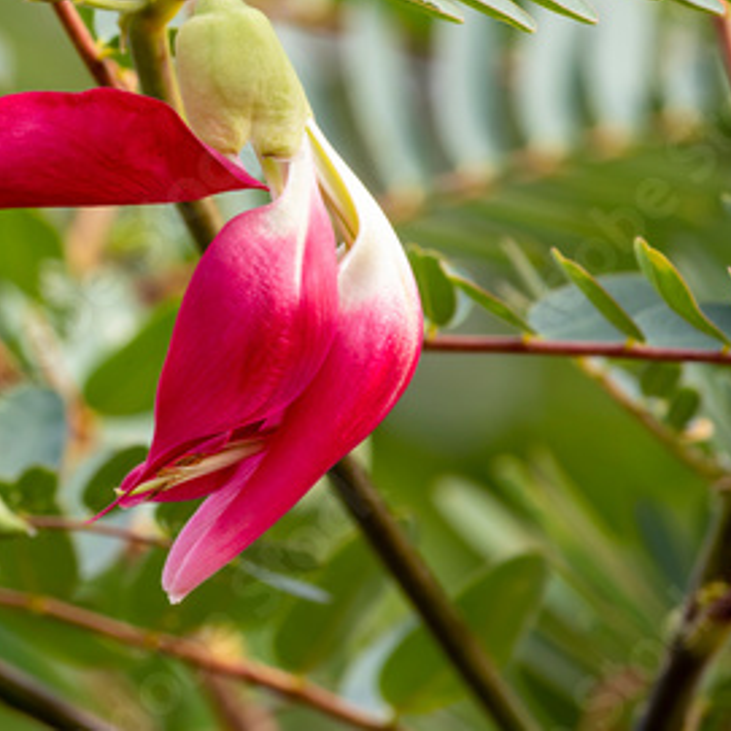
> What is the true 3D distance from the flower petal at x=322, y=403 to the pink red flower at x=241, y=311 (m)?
0.017
